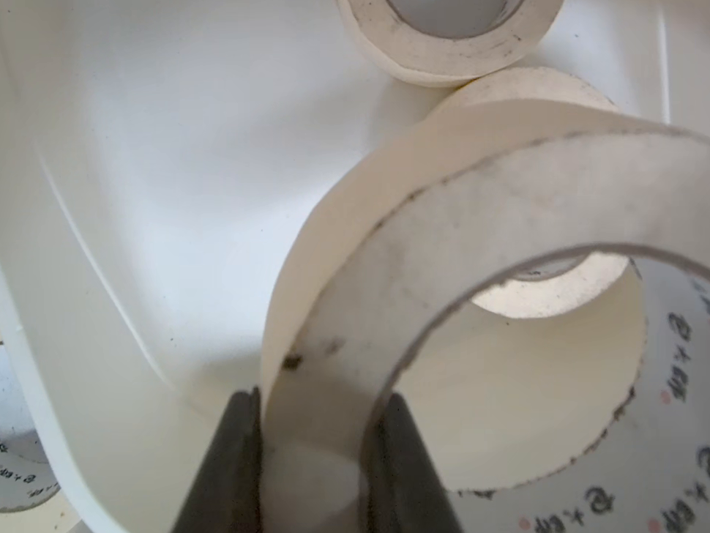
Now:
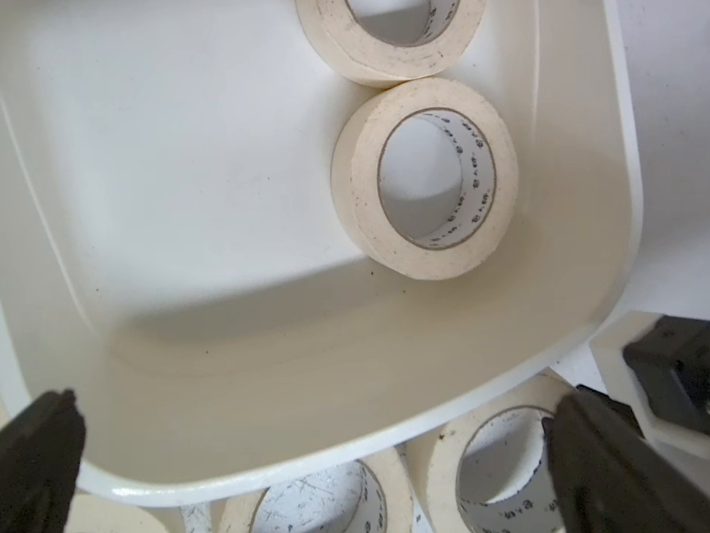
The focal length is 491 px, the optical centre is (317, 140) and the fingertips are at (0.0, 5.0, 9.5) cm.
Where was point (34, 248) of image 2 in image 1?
[92, 315]
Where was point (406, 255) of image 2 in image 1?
[499, 291]
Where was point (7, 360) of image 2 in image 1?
[56, 443]
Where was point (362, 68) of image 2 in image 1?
[417, 73]
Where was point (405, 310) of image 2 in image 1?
[506, 345]
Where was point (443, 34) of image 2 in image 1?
[518, 12]
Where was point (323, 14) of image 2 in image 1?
[360, 20]
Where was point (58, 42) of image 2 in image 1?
[106, 101]
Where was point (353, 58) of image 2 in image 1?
[403, 65]
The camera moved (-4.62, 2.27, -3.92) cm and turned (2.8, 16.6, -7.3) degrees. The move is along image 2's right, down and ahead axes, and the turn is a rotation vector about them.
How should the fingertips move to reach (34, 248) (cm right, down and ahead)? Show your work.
Same point in image 1: (92, 315)
Lens distortion: small
Corrected for the turn = (92, 315) rotated by (-2.8, -16.6, 7.3) degrees = (-150, 337)
Parallax in x = -150 - 34 = -184 px
Pixels from centre = -150 - 317 = -467 px
Depth = (focal length * move right - pixels from centre * move ahead) / parallax = (491 * (-4.62) - (-467) * (-3.92)) / (-184) = (-2268.42 - 1830.64) / (-184) = -4099.06 / (-184) = 22.3 cm
Right of the camera: about -12.9 cm
Down from the camera: about 4.6 cm
From the fingertips = (right, down, depth) - fingertips = (-12.9, 4.6, 22.3) - (0.0, 5.0, 9.5) = (-12.9, -0.4, 12.8) cm
Between the fingers? no
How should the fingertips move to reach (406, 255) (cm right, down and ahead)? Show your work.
Same point in image 1: (499, 291)
Lens distortion: small
Corrected for the turn = (499, 291) rotated by (-2.8, -16.6, 7.3) degrees = (330, 321)
Parallax in x = 330 - 406 = -76 px
Pixels from centre = 330 - 317 = 13 px
Depth = (focal length * move right - pixels from centre * move ahead) / parallax = (491 * (-4.62) - 13 * (-3.92)) / (-76) = (-2268.42 - (-50.96)) / (-76) = -2217.46 / (-76) = 29.2 cm
Right of the camera: about 5.3 cm
Down from the camera: about 6.4 cm
From the fingertips = (right, down, depth) - fingertips = (5.3, 6.4, 29.2) - (0.0, 5.0, 9.5) = (5.3, 1.4, 19.7) cm
Between the fingers? no
